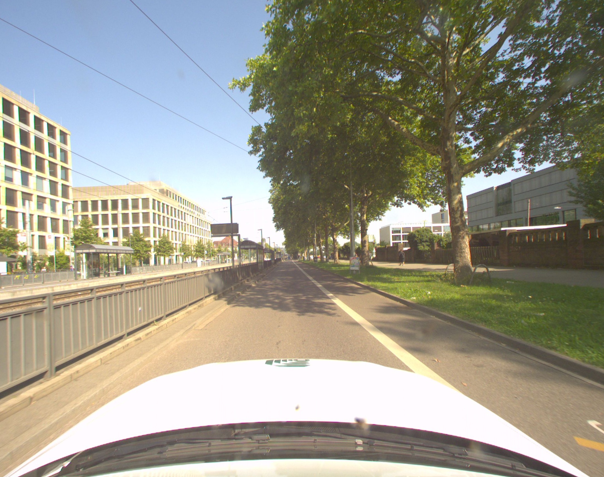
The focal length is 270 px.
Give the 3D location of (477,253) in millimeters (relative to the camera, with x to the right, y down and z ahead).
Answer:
(14088, 1250, 23000)

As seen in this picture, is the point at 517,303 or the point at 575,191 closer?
the point at 517,303

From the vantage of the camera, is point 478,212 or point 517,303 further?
point 478,212

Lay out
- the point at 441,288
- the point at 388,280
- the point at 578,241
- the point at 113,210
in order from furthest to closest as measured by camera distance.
the point at 113,210 > the point at 578,241 > the point at 388,280 > the point at 441,288

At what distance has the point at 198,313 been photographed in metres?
6.75

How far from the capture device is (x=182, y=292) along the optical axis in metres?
6.74

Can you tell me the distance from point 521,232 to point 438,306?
16.6 m

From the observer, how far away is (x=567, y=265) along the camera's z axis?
15.9 meters

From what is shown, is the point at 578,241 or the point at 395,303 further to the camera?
the point at 578,241

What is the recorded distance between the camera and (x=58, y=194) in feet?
173

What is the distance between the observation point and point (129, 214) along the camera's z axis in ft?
226

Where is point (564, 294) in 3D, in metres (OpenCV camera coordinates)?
(6.95, 1.49, 7.65)

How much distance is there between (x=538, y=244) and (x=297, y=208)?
78.9ft

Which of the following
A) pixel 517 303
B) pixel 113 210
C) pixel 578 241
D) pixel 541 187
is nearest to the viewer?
pixel 517 303

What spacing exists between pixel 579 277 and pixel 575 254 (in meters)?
5.36

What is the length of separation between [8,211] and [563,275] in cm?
6804

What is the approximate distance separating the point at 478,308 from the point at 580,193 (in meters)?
27.4

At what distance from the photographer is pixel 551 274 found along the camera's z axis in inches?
512

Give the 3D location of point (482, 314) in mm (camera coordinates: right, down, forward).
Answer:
(3694, 1568, 5786)

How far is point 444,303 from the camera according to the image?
23.7 ft

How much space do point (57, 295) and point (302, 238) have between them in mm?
64009

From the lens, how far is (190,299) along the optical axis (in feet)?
23.9

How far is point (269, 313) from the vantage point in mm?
7121
